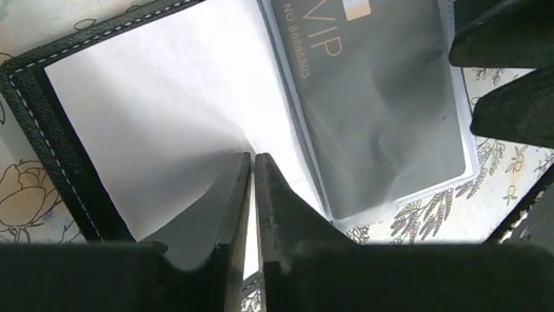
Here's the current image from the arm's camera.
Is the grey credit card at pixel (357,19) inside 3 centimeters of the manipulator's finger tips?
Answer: no
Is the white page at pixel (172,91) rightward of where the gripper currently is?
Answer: no
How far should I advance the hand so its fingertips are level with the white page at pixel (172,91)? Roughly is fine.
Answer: 1 centimeter
